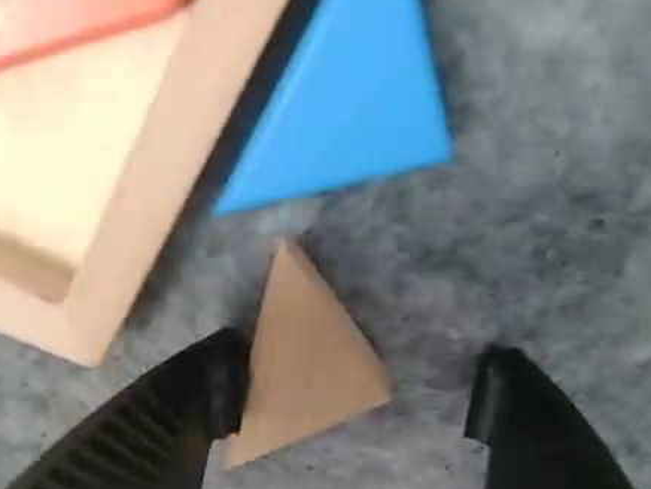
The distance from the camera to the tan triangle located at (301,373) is 4.9 in.
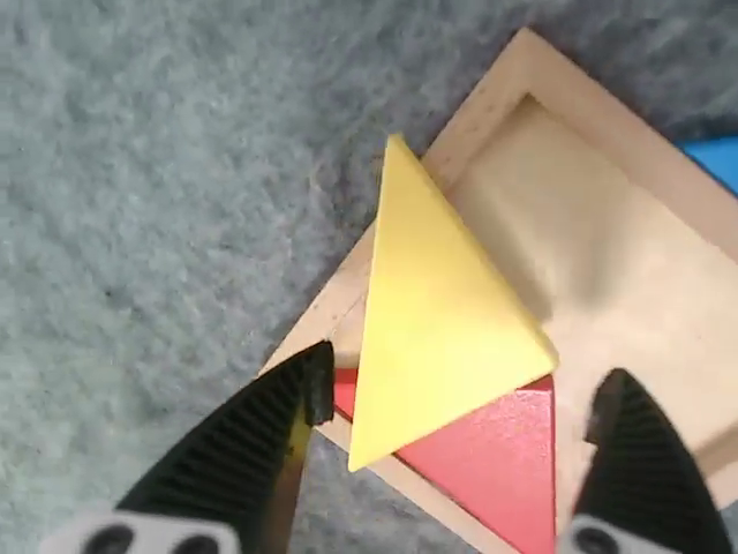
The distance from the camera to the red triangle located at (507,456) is 6.3 in.
